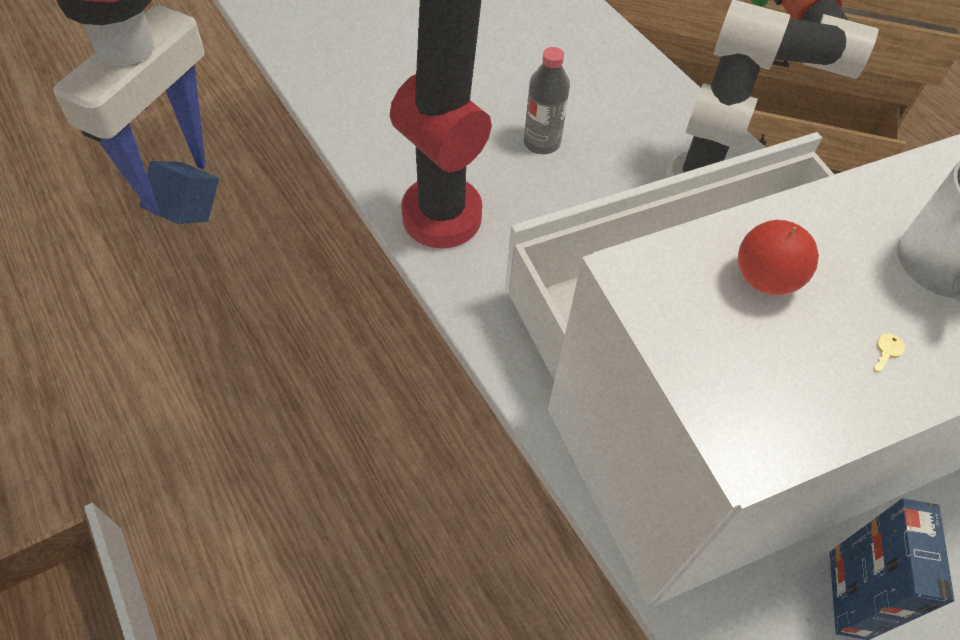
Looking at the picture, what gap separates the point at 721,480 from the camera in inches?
24.33

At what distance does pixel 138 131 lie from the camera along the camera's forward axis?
2.28 m

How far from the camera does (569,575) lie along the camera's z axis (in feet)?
5.34

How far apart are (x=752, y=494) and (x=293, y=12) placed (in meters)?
1.19

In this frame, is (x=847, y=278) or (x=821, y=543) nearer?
(x=847, y=278)

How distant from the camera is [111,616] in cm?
114.6

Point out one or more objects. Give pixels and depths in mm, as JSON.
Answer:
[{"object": "bottle", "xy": [547, 104], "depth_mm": 1157}, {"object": "box", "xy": [891, 571], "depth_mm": 762}]

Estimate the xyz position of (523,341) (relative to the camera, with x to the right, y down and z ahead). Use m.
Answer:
(0.058, 0.029, 1.054)

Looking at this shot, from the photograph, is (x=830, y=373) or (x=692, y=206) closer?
(x=830, y=373)

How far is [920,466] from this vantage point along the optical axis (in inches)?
32.03

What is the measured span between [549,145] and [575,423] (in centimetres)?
50.3

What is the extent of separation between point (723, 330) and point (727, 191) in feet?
1.42

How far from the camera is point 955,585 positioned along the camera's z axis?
2.935 ft

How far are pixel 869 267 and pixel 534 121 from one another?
591 mm

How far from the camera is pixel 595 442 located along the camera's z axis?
0.86 m

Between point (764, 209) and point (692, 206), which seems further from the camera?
point (692, 206)

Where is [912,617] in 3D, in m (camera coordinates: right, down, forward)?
(0.422, 0.290, 0.770)

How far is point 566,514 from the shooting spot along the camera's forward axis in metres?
0.94
